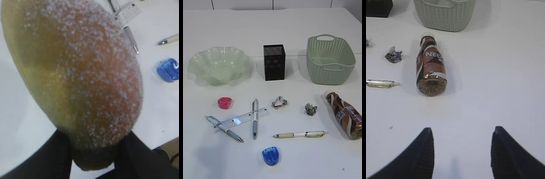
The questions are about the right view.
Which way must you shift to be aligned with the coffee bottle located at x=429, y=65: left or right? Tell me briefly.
Confirmed: left.
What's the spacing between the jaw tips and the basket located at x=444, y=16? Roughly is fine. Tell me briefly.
I'd put it at 43cm.
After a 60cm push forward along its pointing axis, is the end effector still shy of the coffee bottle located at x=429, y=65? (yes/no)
no
